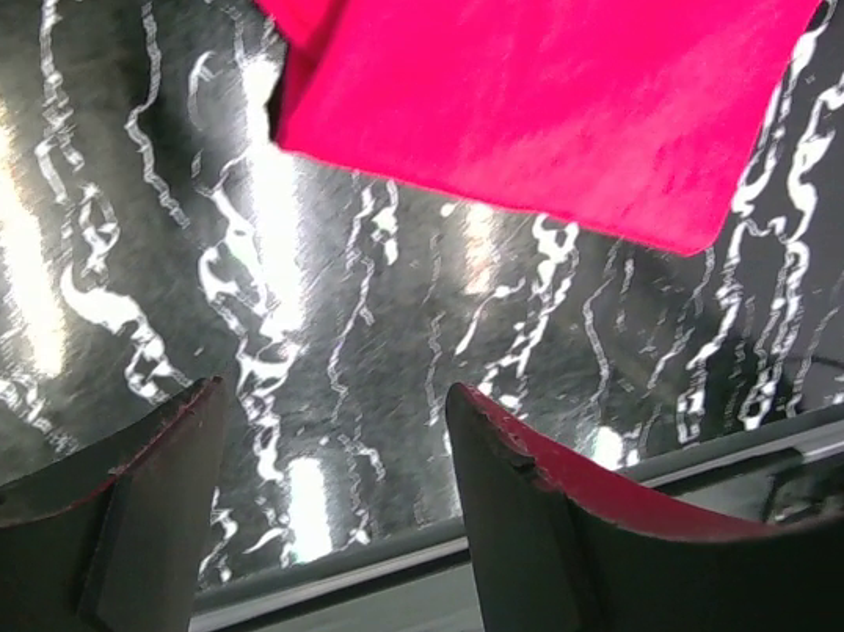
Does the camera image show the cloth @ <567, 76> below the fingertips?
No.
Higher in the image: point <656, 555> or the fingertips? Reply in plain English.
In the image, the fingertips appear higher than point <656, 555>.
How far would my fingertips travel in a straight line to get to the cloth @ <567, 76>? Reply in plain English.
The Euclidean distance from the gripper fingertips to the cloth @ <567, 76> is 18.7 cm.
